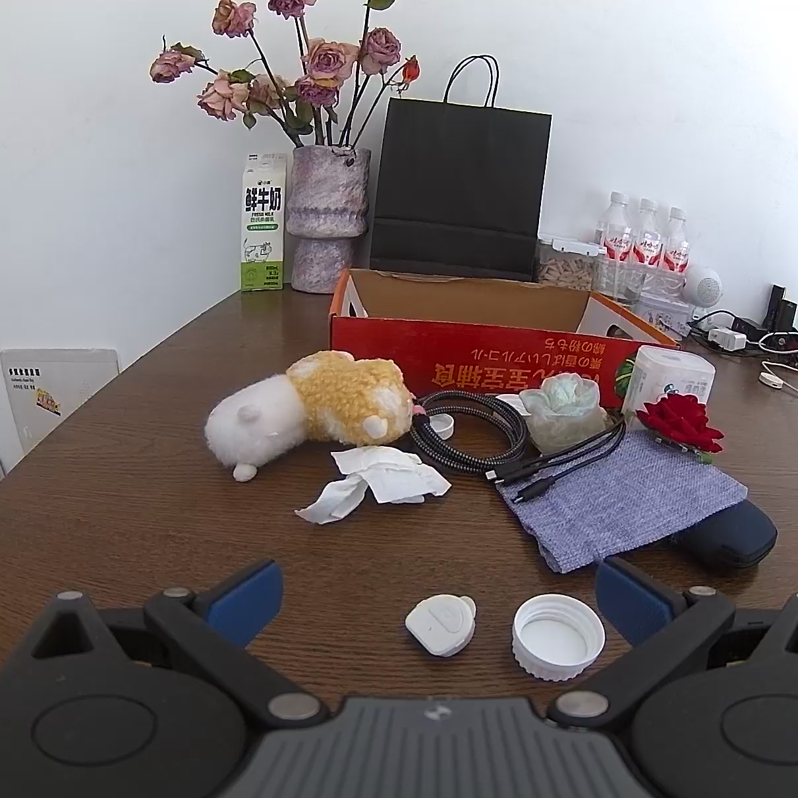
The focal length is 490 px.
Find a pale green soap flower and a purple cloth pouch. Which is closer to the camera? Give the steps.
Pale green soap flower: pixel (559, 412), depth ≈ 32.6 cm
Purple cloth pouch: pixel (615, 505), depth ≈ 27.4 cm
Compare the depths: 27.4 < 32.6
Answer: purple cloth pouch
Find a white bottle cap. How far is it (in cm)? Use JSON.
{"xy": [559, 636], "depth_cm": 20.6}
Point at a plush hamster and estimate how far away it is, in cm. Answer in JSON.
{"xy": [306, 412], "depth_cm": 30.9}
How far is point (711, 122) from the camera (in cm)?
68.8
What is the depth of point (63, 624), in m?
0.070
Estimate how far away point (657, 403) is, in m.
0.330
